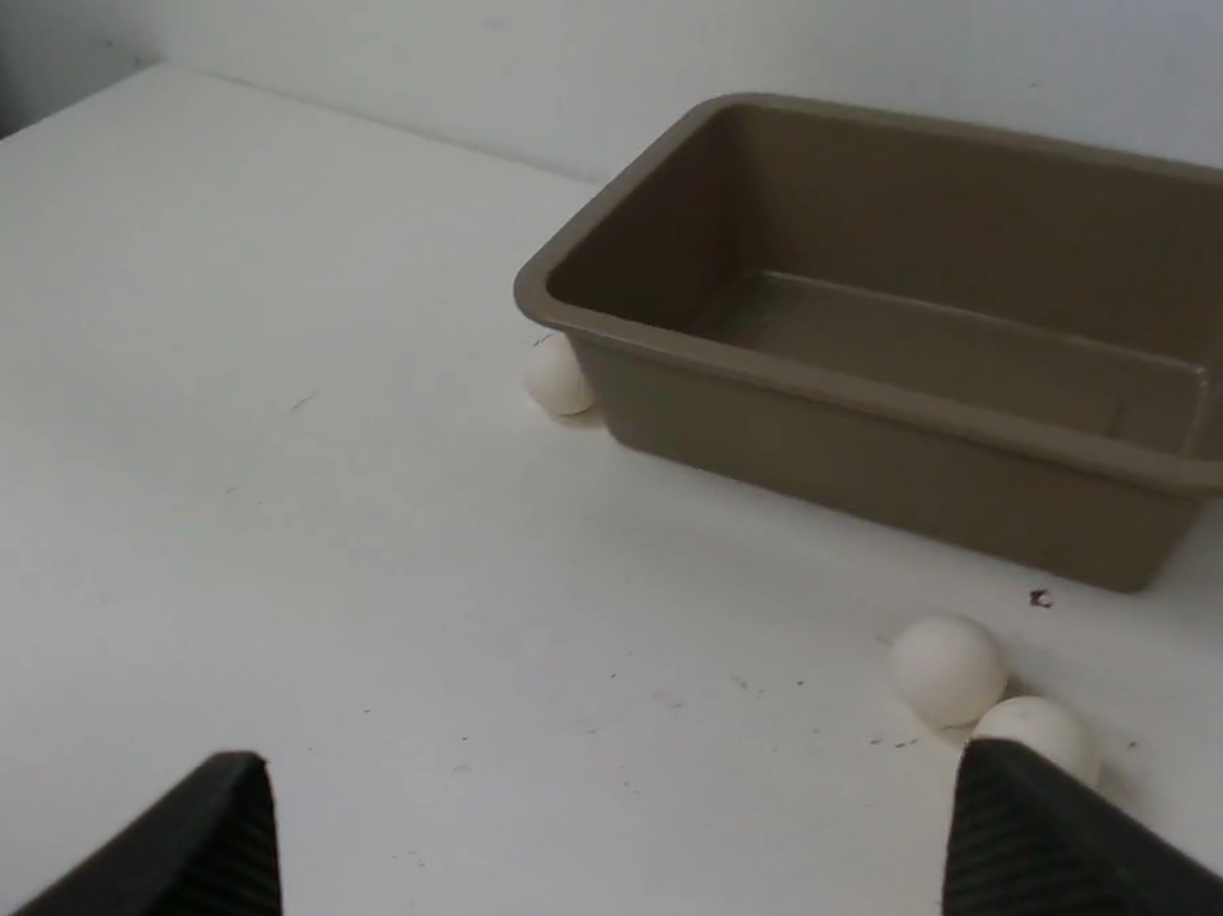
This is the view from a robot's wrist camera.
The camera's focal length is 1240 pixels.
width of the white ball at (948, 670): 4 centimeters
